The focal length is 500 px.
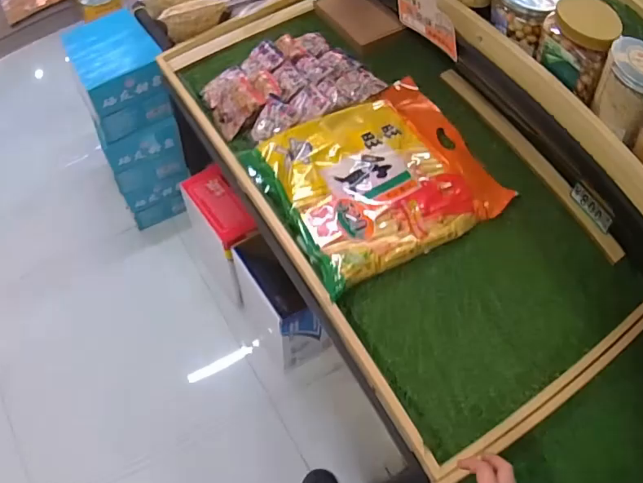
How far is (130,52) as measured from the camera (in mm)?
1218

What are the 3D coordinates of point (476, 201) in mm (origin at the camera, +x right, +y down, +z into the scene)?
(310, -82, 965)

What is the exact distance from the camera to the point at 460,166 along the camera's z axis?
1004mm

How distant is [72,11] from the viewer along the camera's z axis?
9.085 feet

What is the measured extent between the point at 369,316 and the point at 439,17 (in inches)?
20.91

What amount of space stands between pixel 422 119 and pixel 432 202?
0.698 ft

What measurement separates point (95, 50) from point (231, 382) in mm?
1082

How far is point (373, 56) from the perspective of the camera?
118.9 centimetres

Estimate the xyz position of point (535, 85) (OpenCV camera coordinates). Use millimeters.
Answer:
(303, -221, 632)

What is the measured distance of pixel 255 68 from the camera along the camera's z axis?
114.8 cm

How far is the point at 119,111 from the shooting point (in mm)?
1283

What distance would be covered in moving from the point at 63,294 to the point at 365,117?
1.198 meters

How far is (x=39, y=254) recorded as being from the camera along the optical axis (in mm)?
1624

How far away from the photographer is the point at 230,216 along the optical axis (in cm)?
126.6

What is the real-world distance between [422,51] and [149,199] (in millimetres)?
993

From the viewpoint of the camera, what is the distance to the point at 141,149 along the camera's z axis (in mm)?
1406

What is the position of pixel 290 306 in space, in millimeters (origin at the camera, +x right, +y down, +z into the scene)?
(-74, 153, 1181)
